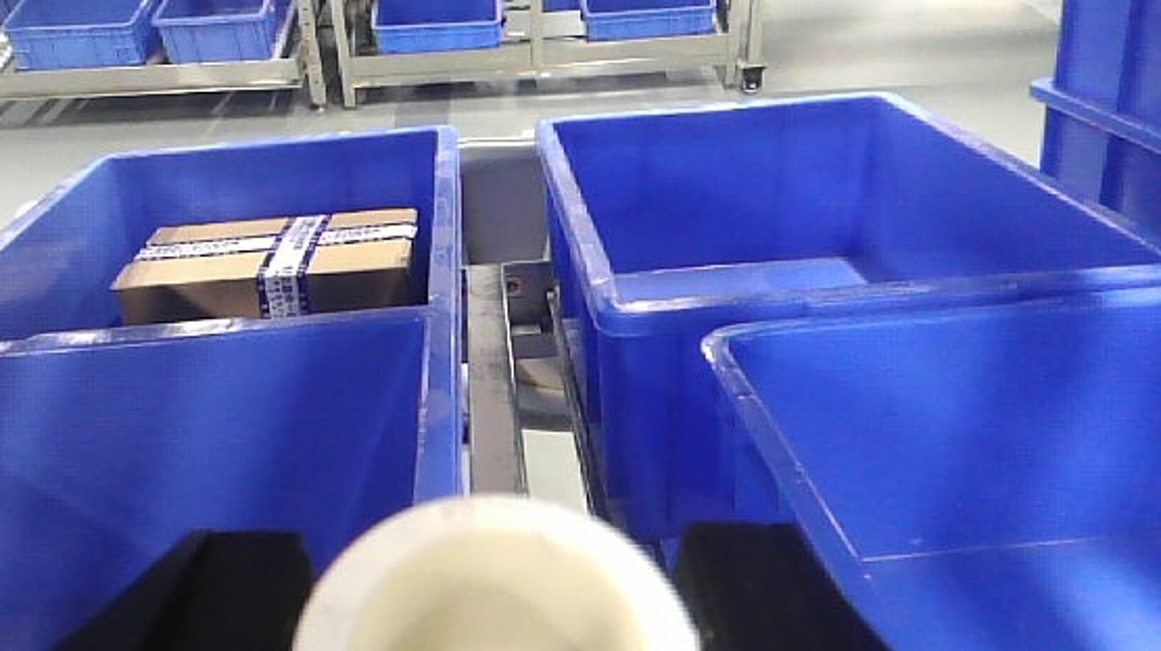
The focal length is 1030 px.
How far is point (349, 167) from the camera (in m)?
0.912
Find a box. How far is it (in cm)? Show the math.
Position in the image: (291, 266)
Edges: (115, 280), (410, 257)
Size in pixels = sqrt((410 - 115)^2 + (280 - 257)^2) = 296 px
Actual size ≈ 23.4 cm
Distance = focal length * actual size / size in pixels = 1030 * 23.4 / 296 = 81.4 cm
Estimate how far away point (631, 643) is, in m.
0.094
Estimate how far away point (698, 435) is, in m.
0.559
